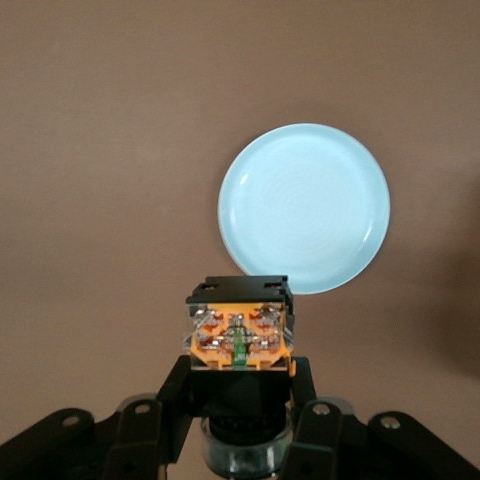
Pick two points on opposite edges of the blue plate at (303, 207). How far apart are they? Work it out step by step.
Real span: about 18.9 cm
Edges: (226, 173), (383, 240)
Span in pixels = sqrt((383 - 226)^2 + (240 - 173)^2) = 171 px
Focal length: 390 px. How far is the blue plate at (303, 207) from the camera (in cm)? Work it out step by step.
Depth = focal length * real span / span in pixels = 390 * 18.9 / 171 = 43.1 cm
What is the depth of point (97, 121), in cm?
43.0
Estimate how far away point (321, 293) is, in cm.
45.4
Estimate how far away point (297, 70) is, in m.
0.42
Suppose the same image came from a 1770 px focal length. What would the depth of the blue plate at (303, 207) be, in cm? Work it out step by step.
Depth = focal length * real span / span in pixels = 1770 * 18.9 / 171 = 195.6 cm
